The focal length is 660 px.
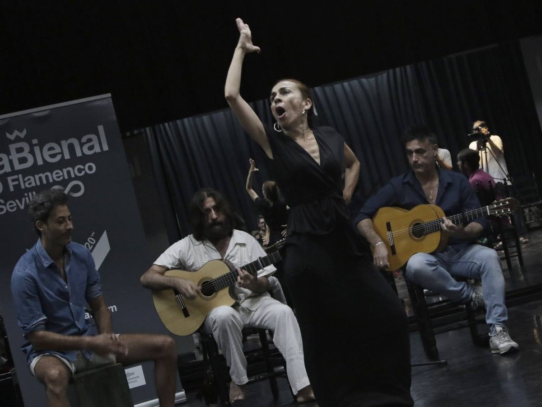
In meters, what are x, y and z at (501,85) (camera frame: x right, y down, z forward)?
(2.46, -1.26, 7.17)

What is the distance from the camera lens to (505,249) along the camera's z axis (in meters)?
6.44

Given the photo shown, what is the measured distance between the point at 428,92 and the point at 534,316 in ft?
10.6

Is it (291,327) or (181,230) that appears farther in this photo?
(181,230)

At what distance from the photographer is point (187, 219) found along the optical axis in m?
7.00

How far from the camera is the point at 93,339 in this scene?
126 inches

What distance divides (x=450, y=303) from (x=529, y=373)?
48.3 inches

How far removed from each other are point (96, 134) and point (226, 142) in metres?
2.86

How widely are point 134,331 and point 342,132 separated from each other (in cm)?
387

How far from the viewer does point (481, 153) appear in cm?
679

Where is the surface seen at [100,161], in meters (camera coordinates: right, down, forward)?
(-1.17, -0.29, 4.53)

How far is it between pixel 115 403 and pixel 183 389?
83.3 inches

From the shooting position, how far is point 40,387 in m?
4.23

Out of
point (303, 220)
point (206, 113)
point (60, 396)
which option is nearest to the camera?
point (303, 220)

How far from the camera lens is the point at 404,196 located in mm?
4283

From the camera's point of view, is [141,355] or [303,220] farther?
[141,355]

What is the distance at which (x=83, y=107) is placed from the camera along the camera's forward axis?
451cm

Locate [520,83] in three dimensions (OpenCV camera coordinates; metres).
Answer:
(2.49, -1.20, 6.68)

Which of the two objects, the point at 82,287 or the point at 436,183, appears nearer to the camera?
the point at 82,287

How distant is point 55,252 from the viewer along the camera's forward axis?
341cm

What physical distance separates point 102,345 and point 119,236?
138cm

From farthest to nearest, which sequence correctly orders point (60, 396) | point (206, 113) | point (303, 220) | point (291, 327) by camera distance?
point (206, 113) → point (291, 327) → point (60, 396) → point (303, 220)

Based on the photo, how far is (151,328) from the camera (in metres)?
4.44
